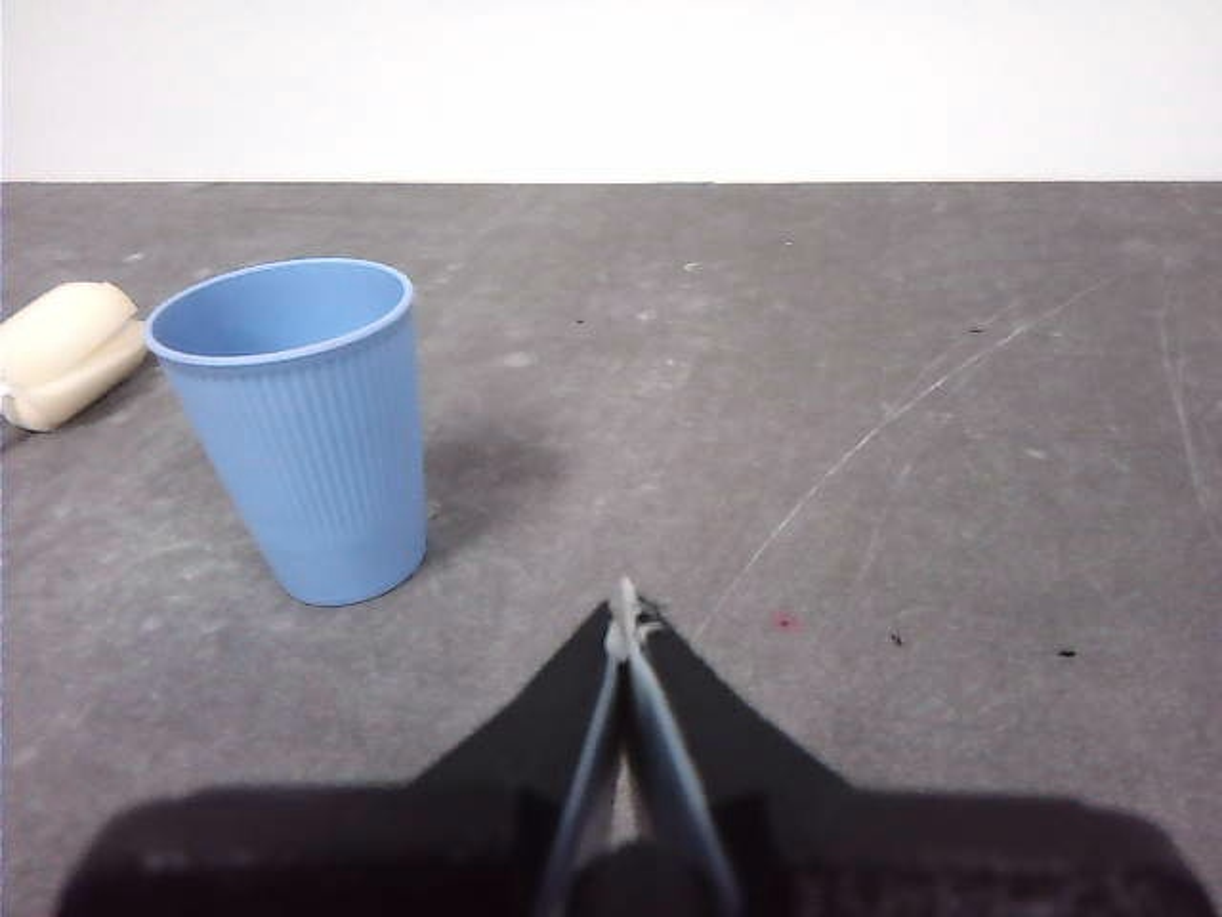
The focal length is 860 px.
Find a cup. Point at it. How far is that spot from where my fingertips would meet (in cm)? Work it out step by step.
Where the fingertips would meet: at (625, 621), depth ~ 13.4 cm
Cup: at (287, 358), depth ~ 24.8 cm
Ahead = object depth - fingertip depth = 24.8 - 13.4 = 11.4 cm
Right of the fingertips ~ -9.7 cm
Down from the fingertips ~ -5.4 cm
Total distance = sqrt(ahead**2 + right**2 + down**2) = sqrt(11.4**2 + (-9.7)**2 + (-5.4)**2) = 15.9 cm
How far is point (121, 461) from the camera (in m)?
0.407
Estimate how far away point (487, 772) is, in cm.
8.1
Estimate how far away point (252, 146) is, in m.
0.781
